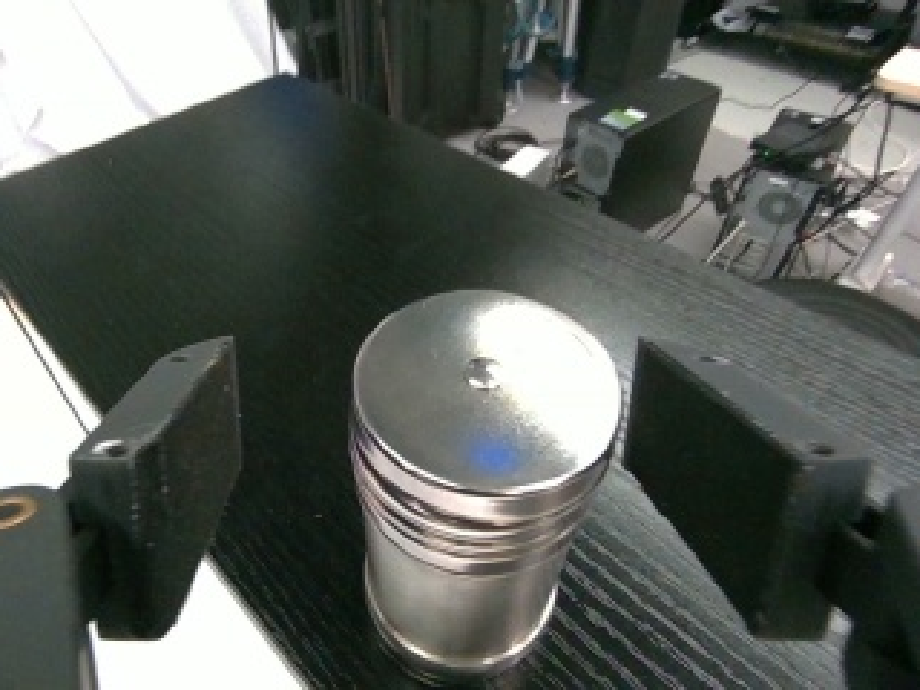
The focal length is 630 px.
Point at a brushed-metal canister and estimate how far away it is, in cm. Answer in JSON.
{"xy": [484, 378], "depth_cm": 9.4}
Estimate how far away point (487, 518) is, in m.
0.09
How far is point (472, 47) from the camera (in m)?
1.94
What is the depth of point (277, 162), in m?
0.30
